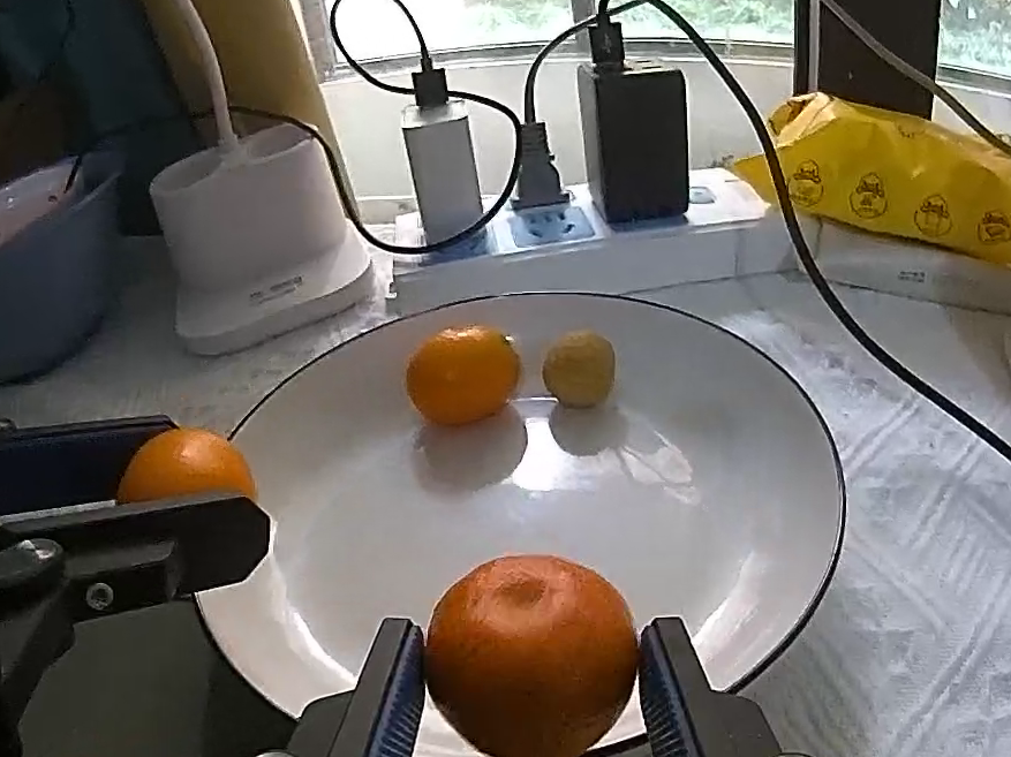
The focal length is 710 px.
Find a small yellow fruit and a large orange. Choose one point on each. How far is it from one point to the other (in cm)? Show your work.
Small yellow fruit: pixel (582, 365), depth ≈ 22.9 cm
Large orange: pixel (530, 645), depth ≈ 11.0 cm
Offset across the image ≈ 6.1 cm
Depth offset = 22.9 - 11.0 = 11.9 cm
Total distance = √(offset across the image² + depth offset²) = √(6.1² + 11.9²) = 13.4 cm
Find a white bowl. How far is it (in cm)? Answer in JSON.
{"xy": [698, 490], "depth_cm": 20.2}
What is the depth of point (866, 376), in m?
0.239
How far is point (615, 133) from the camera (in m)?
0.266
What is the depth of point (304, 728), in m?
0.089
